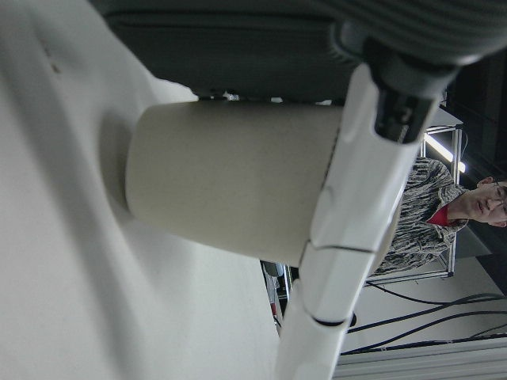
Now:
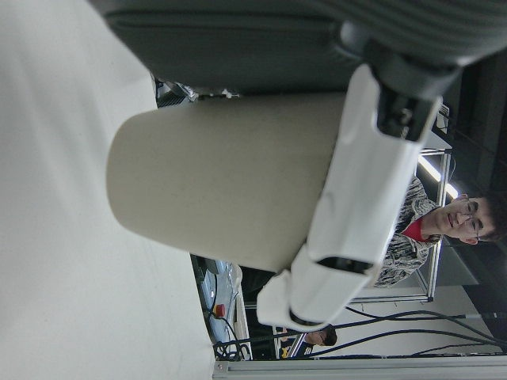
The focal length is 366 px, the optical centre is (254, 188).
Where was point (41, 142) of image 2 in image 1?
hidden
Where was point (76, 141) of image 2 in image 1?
hidden
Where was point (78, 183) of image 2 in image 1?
hidden
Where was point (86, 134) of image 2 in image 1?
hidden
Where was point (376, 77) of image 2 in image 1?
on the gripper
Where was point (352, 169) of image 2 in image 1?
moved
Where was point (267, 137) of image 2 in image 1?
moved
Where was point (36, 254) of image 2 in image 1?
[192, 291]
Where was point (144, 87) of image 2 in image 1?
hidden
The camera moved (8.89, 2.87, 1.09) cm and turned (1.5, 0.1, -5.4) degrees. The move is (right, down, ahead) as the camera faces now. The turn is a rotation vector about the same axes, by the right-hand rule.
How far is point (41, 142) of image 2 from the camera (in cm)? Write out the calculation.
In image 1: hidden, so can't triangulate
Estimated depth ≈ 24.1 cm
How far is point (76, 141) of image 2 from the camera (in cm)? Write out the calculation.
In image 1: hidden, so can't triangulate
Estimated depth ≈ 28.0 cm
